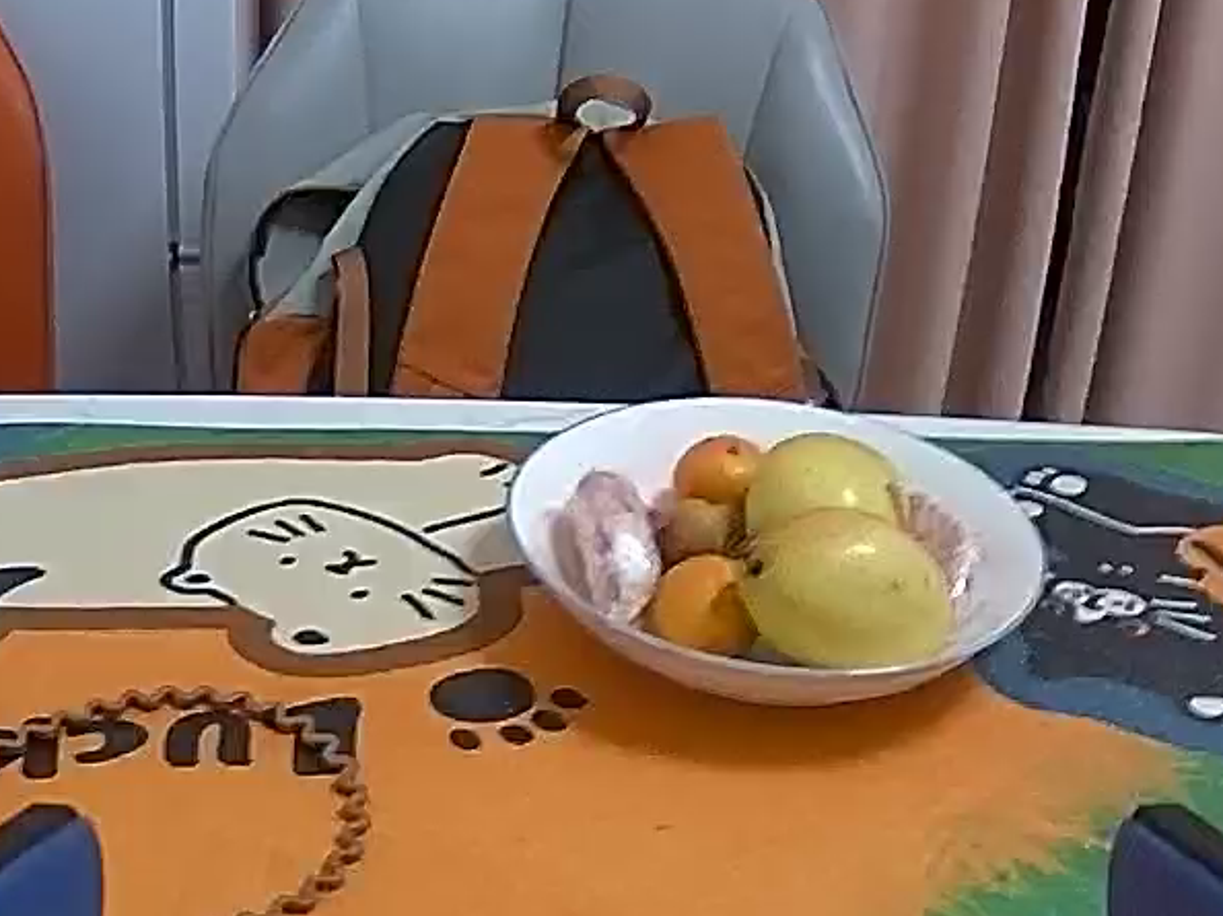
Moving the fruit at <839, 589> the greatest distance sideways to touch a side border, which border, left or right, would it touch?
left

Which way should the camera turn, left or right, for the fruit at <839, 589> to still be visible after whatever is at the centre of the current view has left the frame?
right

